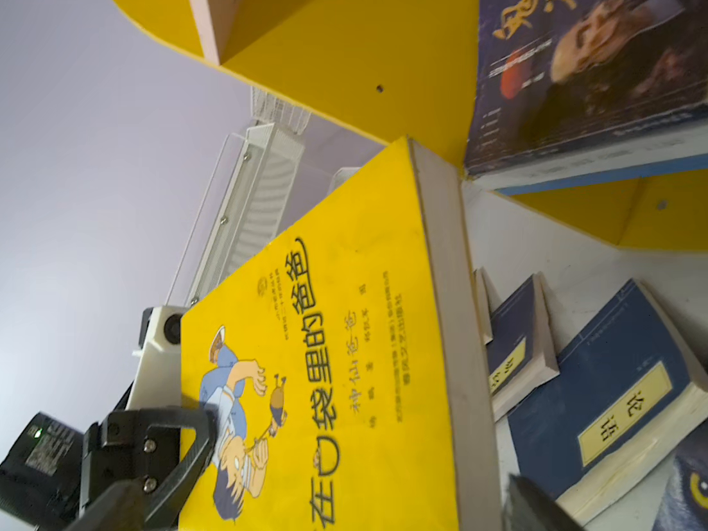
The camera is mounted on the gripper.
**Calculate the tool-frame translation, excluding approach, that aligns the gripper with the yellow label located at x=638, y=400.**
Right by 23.8 cm, down by 14.4 cm

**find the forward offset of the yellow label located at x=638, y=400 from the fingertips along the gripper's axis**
Approx. 17.3 cm

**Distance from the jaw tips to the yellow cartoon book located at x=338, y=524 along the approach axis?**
Approx. 3.5 cm

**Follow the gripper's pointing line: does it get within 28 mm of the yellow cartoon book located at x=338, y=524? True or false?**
False

